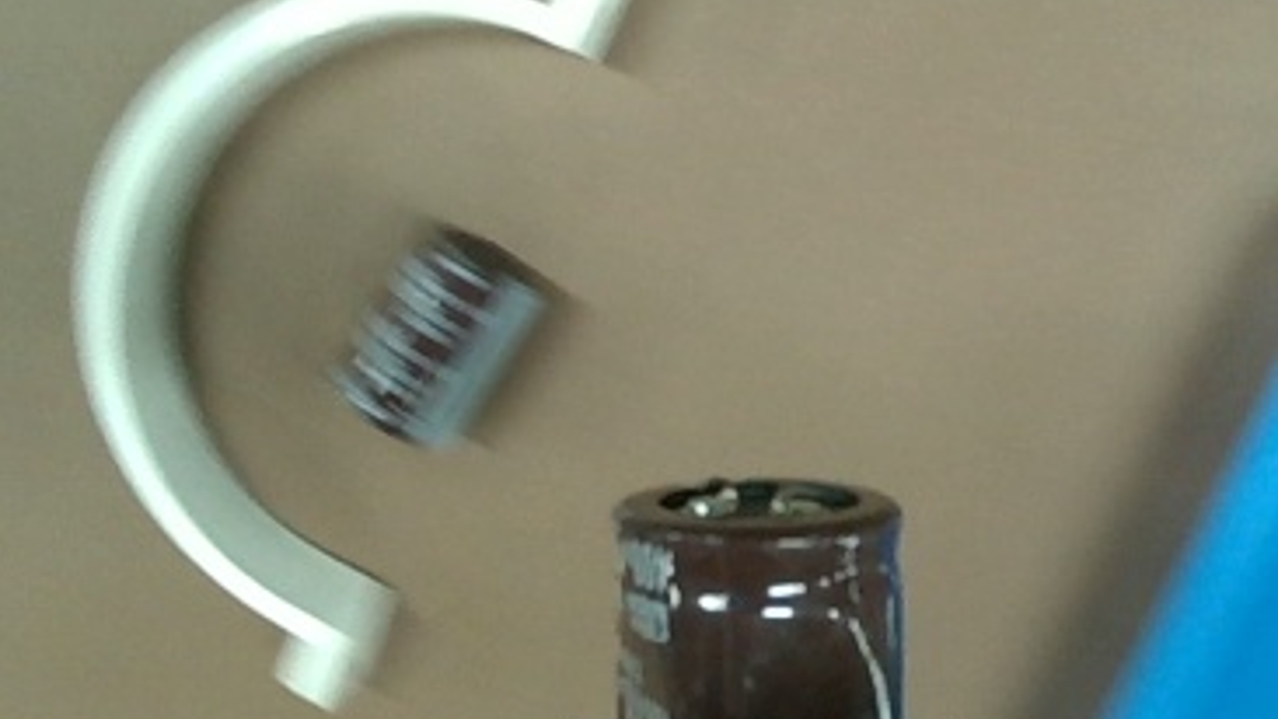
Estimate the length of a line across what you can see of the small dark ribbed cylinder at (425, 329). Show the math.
Actual size ~ 3.5 cm
Opposite edges: (378, 298), (500, 379)
Size in the image = sqrt((500 - 378)**2 + (379 - 298)**2) = 146 px
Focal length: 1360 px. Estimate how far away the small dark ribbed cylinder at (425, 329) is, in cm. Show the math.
Depth = focal length * actual size / size in the image = 1360 * 3.5 / 146 = 32.6 cm
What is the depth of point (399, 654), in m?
0.360
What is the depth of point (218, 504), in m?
0.340
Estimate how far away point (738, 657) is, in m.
0.132
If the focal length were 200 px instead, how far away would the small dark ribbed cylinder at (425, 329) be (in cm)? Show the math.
Depth = focal length * actual size / size in the image = 200 * 3.5 / 146 = 4.8 cm
